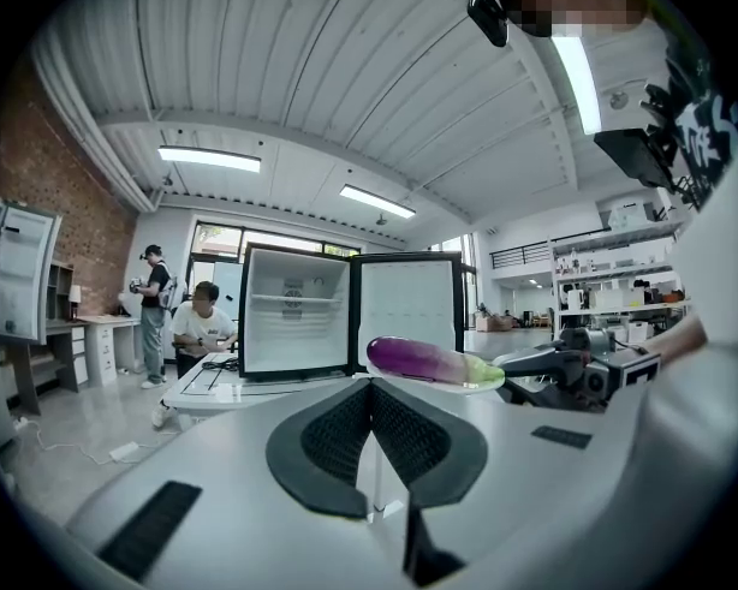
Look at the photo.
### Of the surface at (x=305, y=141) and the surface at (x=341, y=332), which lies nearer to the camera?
That would be the surface at (x=341, y=332).

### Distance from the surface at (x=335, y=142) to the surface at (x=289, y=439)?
Estimated: 244.9 centimetres.

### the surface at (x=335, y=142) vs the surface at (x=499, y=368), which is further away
The more distant is the surface at (x=335, y=142).

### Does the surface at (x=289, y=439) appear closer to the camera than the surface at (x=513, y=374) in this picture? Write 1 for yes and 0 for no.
1

